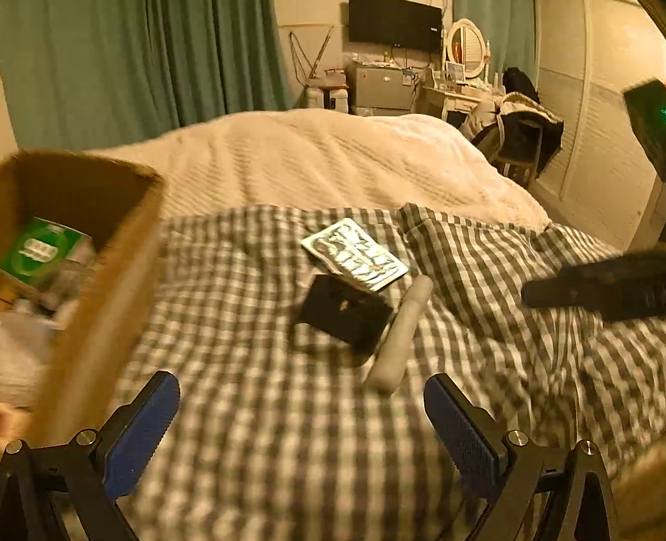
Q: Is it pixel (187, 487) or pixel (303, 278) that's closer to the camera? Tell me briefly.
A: Pixel (187, 487), I think.
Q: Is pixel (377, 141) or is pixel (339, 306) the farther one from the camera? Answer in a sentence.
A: It would be pixel (377, 141).
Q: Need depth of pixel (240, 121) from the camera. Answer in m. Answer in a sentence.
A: Its depth is about 0.540 meters.
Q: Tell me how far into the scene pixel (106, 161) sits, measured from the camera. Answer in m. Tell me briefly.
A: Close to 0.208 meters.
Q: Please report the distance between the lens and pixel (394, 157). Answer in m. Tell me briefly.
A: Approximately 0.463 meters.
